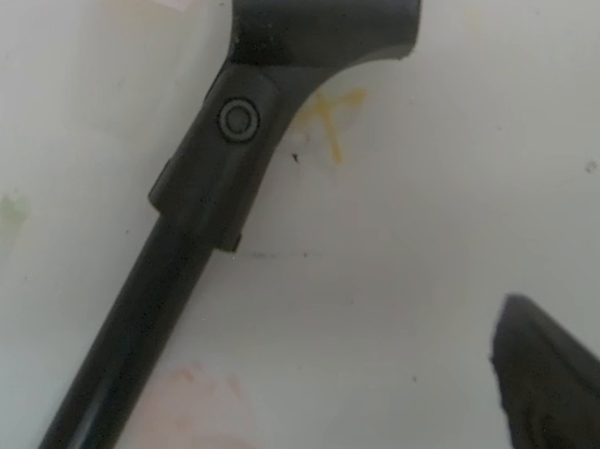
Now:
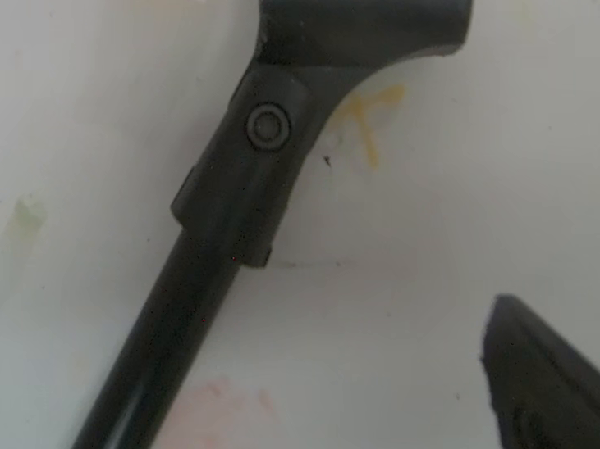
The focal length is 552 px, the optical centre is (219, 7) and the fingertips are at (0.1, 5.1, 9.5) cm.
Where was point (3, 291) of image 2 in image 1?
out of view
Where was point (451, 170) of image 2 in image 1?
[410, 166]
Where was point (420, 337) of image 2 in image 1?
[388, 327]
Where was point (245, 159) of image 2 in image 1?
[218, 150]
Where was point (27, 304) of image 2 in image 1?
[10, 297]
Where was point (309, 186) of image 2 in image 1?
[278, 180]
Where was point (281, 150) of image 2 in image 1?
[251, 141]
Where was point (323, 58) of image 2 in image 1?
[290, 59]
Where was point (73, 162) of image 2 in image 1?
[57, 159]
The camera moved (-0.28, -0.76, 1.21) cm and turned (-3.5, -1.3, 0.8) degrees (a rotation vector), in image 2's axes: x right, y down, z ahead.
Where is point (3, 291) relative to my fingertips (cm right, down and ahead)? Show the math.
Match in image 1: out of view, so can't triangulate
Depth by eye ≈ 14.4 cm
Right of the camera ≈ -5.6 cm
Down from the camera ≈ 6.9 cm
Offset = (right, down, depth) - fingertips = (-5.6, 6.9, 14.4) - (0.1, 5.1, 9.5) = (-5.7, 1.8, 4.9) cm
If I closed now, would that point be between the fingertips? no
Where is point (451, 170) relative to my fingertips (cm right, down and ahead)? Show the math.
Match in image 1: (410, 166)
Lens distortion: small
Corrected for the turn = (410, 166) rotated by (3.5, 1.3, -0.8) degrees = (423, 128)
Disparity in y = 128 - 170 = -42 px
Pixels from centre = 128 - 7 = 121 px
Depth = (focal length * move down - pixels from centre * move ahead) / disparity = (552 * (-0.76) - 121 * 1.21) / (-42) = (-419.52 - 146.41) / (-42) = -565.93 / (-42) = 13.5 cm
Right of the camera ≈ 5.7 cm
Down from the camera ≈ 3.7 cm
Offset = (right, down, depth) - fingertips = (5.7, 3.7, 13.5) - (0.1, 5.1, 9.5) = (5.6, -1.4, 4.0) cm
If I closed now, would that point be between the fingertips? no
